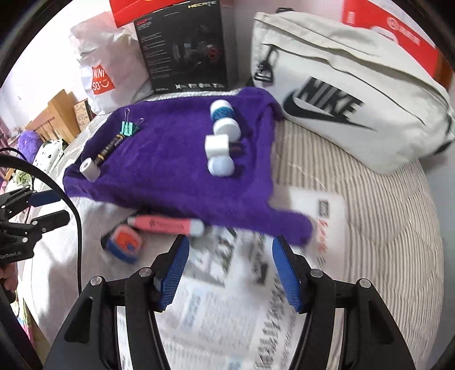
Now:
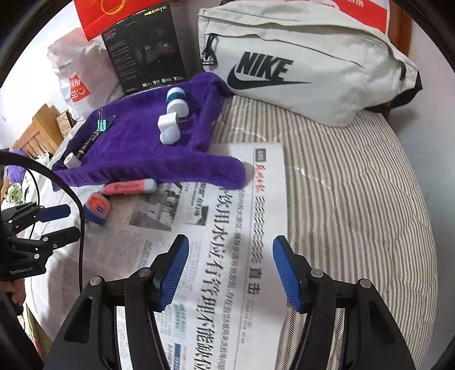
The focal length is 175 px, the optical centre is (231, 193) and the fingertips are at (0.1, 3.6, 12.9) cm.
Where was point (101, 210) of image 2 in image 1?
[132, 249]
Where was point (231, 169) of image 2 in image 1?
[299, 228]
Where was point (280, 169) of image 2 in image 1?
[341, 227]
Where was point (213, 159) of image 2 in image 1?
[279, 214]
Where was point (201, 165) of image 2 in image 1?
[264, 218]
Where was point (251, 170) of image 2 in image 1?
[314, 225]
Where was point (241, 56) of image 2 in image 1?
[306, 81]
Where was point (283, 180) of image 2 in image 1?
[344, 240]
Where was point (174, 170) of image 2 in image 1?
[231, 217]
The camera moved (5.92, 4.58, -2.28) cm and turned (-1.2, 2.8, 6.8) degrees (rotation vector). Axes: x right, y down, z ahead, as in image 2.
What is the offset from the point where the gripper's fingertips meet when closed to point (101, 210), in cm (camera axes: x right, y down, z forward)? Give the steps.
Match in image 1: (132, 249)
Lens distortion: too large to triangulate
Estimated depth ≈ 17.4 cm
Right of the camera ≈ -16.2 cm
Down from the camera ≈ 2.1 cm
Offset = (right, down, depth) − fingertips = (-16.2, 2.1, 17.4) − (0.1, 3.6, 12.9) = (-16.3, -1.5, 4.5) cm
Between the fingers? no
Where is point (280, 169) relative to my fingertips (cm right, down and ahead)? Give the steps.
Match in image 1: (341, 227)
Lens distortion: too large to triangulate
Estimated depth ≈ 18.8 cm
Right of the camera ≈ 5.5 cm
Down from the camera ≈ -2.7 cm
Offset = (right, down, depth) − fingertips = (5.5, -2.7, 18.8) − (0.1, 3.6, 12.9) = (5.4, -6.3, 5.9) cm
Between the fingers? no
